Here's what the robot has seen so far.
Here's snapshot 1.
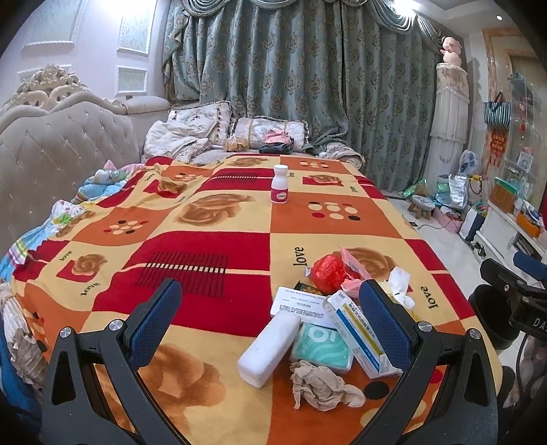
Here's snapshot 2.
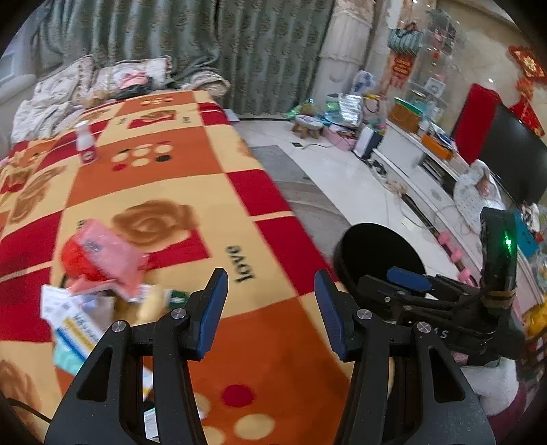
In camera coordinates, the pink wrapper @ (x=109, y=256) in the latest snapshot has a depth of 18.1 centimeters.
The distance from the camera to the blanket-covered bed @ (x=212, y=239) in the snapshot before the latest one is 43.9 centimeters.
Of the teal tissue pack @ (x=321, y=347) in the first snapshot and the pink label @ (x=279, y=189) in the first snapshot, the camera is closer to the teal tissue pack.
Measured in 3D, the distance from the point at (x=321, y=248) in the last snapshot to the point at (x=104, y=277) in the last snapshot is 89.2 centimeters.
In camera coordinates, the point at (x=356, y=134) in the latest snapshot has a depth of 185.0 centimeters.
